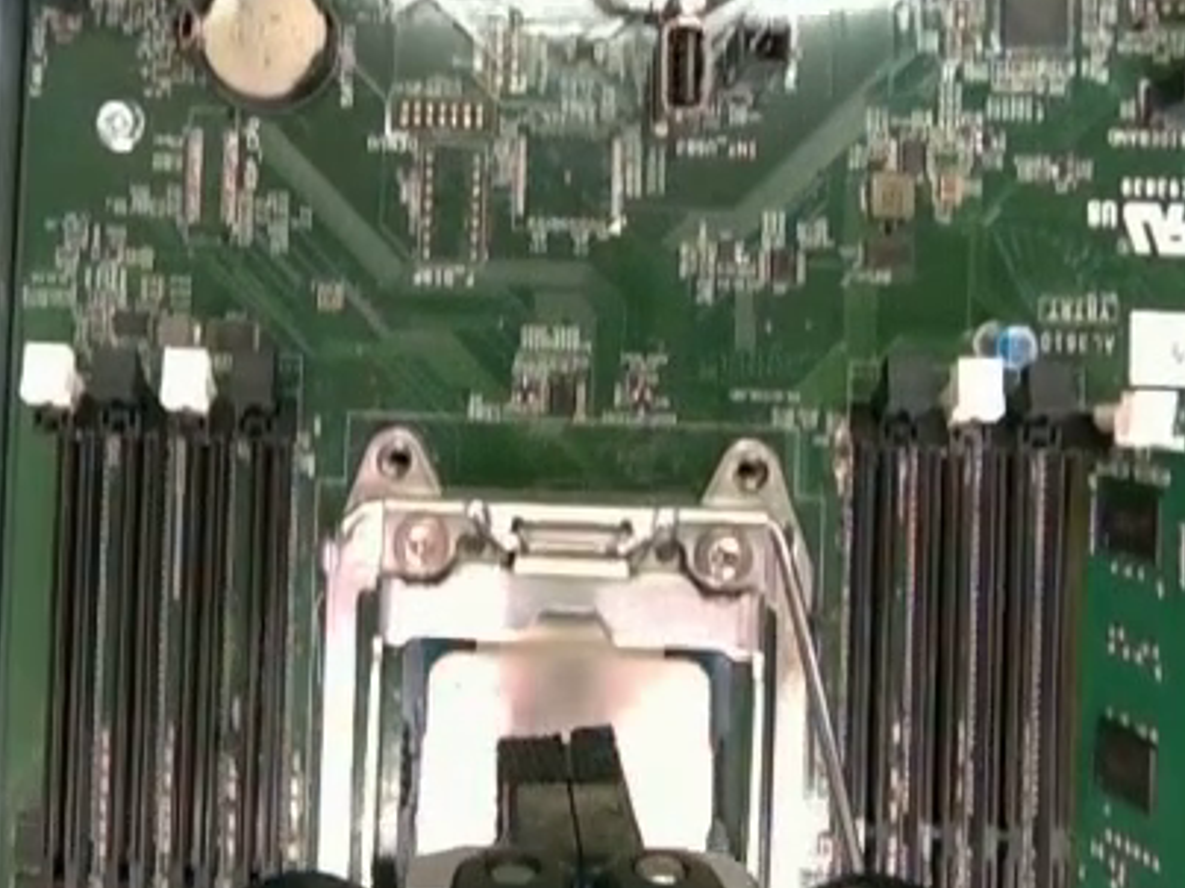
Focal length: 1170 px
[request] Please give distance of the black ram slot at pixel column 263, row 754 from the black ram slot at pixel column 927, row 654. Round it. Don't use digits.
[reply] eleven centimetres
